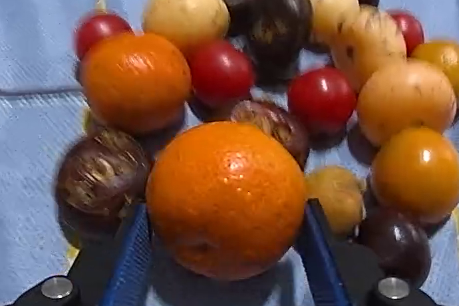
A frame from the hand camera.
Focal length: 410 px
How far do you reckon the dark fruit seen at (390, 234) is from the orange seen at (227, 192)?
0.061 metres.

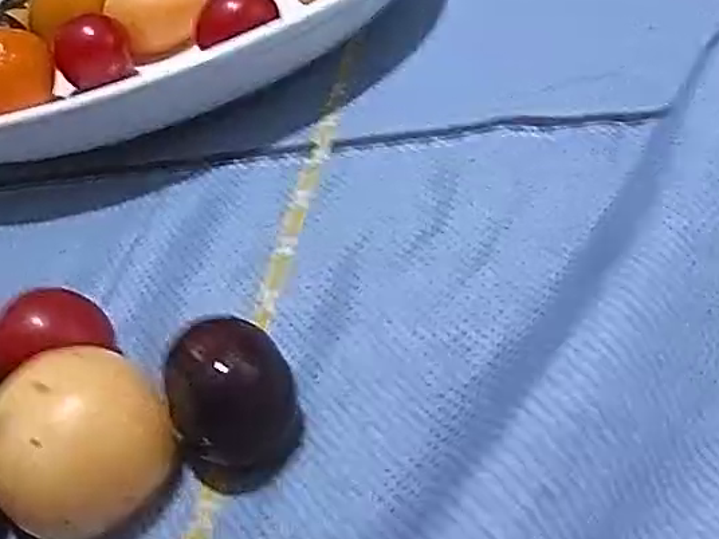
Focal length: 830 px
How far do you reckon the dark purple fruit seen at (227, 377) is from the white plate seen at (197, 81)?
0.119 metres.

